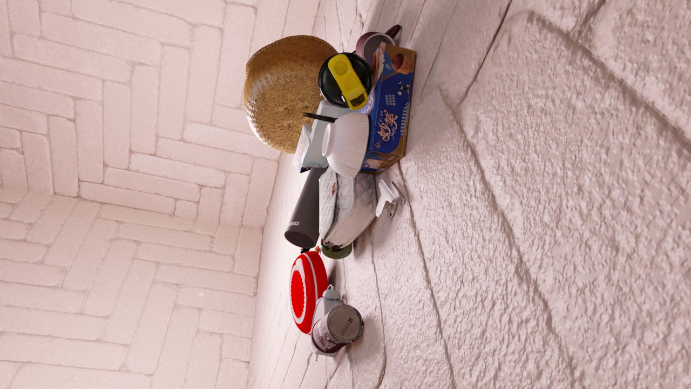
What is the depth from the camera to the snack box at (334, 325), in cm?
93.4
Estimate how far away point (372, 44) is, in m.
1.010
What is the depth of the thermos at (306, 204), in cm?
125.9
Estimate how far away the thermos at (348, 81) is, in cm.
92.7
